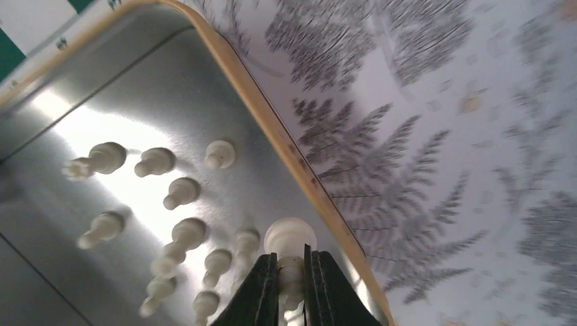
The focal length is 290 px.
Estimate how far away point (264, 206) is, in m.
0.146
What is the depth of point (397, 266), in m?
0.191
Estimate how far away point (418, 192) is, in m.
0.177
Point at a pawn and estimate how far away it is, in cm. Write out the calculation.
Location: (183, 188)
Edge pixels: (175, 180), (185, 204)
Size in the image = √((185 − 175)² + (204 − 180)²) = 26 px
Actual size ≈ 1.3 cm
Depth = focal length × actual size ÷ size in the image = 290 × 1.3 ÷ 26 = 14.5 cm
